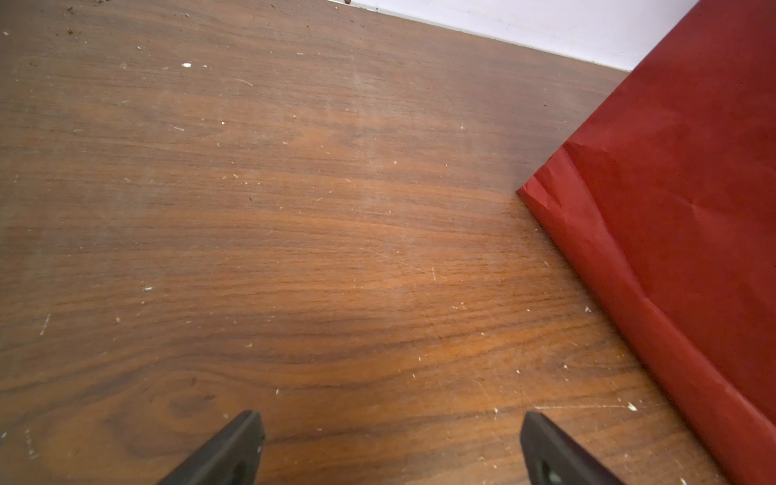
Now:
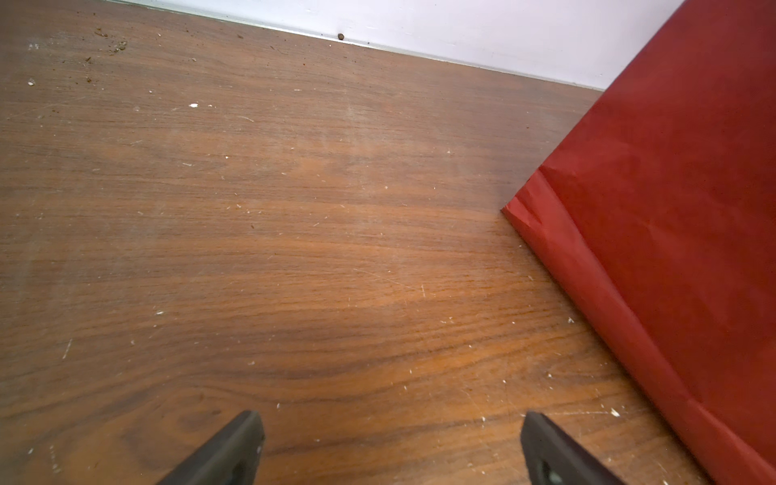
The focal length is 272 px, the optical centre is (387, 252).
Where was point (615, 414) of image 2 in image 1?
[632, 408]
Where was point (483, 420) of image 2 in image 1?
[495, 411]
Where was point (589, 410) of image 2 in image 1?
[605, 404]
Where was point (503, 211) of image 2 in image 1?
[519, 192]
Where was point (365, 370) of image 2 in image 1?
[372, 356]
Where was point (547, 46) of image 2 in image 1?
[568, 19]
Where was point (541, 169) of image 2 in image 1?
[565, 145]
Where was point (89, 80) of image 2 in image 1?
[69, 32]
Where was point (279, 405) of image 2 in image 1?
[278, 391]
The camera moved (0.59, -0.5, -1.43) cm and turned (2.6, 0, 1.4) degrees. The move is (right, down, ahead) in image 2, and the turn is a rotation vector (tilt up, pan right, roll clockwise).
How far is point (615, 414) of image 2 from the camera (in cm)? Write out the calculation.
In image 1: (632, 408)
Lens distortion: small, but non-square pixels can throw off triangulation
Estimated depth ≈ 18.8 cm
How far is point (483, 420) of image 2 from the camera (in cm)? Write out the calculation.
In image 1: (495, 411)
Lens distortion: small, but non-square pixels can throw off triangulation
Estimated depth ≈ 16.6 cm
